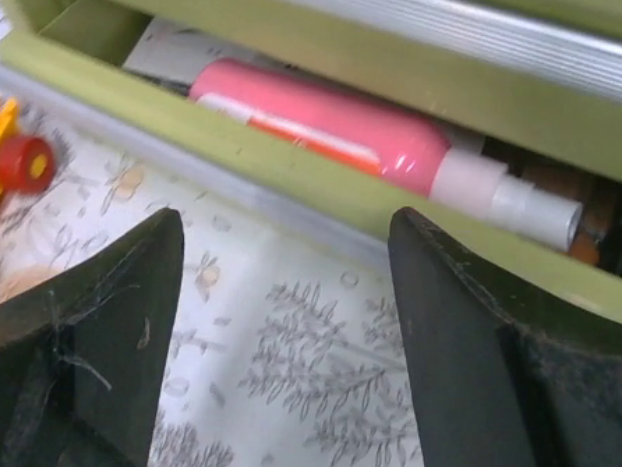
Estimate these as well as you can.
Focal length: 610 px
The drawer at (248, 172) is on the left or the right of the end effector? Left
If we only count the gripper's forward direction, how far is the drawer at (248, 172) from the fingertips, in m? About 0.028 m
